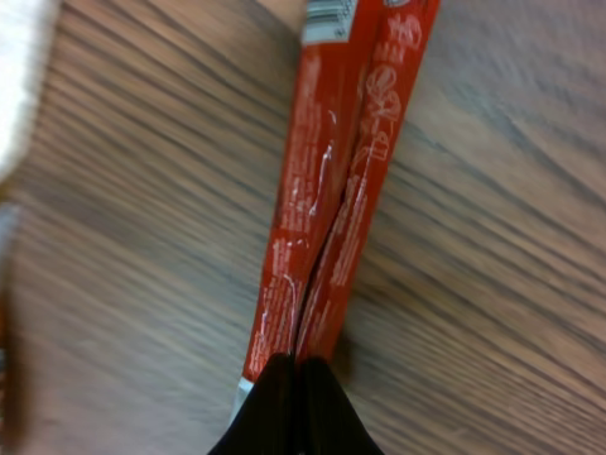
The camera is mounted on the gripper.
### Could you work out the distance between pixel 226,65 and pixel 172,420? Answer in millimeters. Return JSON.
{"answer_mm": 111}

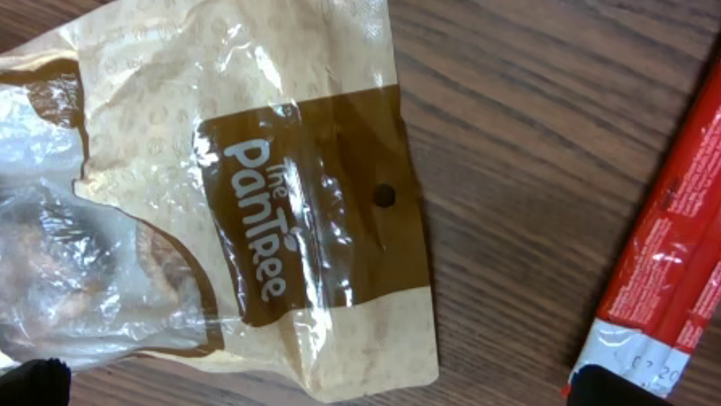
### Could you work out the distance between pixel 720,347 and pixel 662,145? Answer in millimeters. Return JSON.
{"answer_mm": 74}

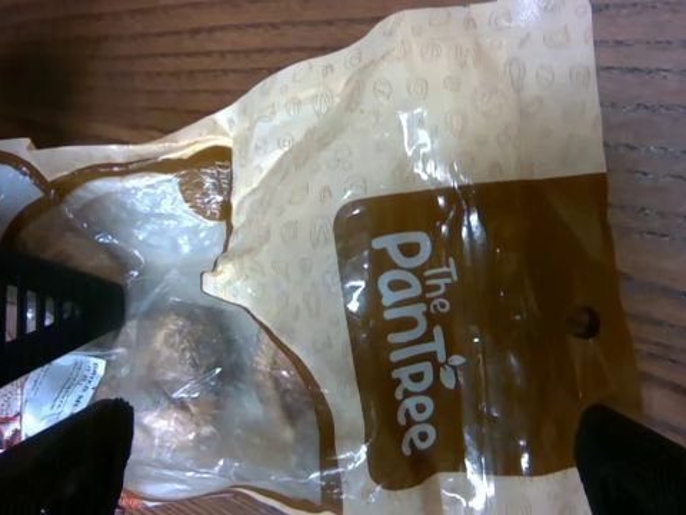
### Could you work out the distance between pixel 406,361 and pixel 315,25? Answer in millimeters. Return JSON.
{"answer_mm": 99}

